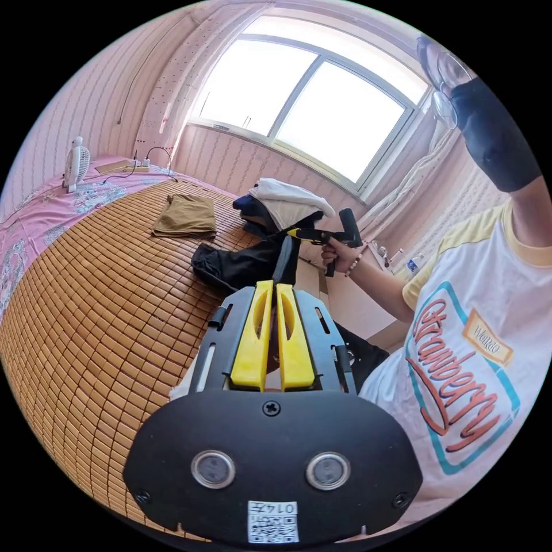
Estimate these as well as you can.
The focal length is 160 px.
Point 315,174 and point 305,268: distance in cm? Just the number.
90.2
When you look at this photo, can you tell me which of the two, point 229,244 or point 315,174, is positioned farther away from the camera that took it?
point 315,174
What is the distance between the camera and point 330,177 in cm? Just the number.
123.8
What's the camera depth reading for point 405,197 in cm? Just the number.
98.4
Estimate how far from the lens point 246,186 is. Use cm. Just the number.
133.7
What is the range offset of point 305,268 behind point 284,165 in cm? Just the number.
45.3
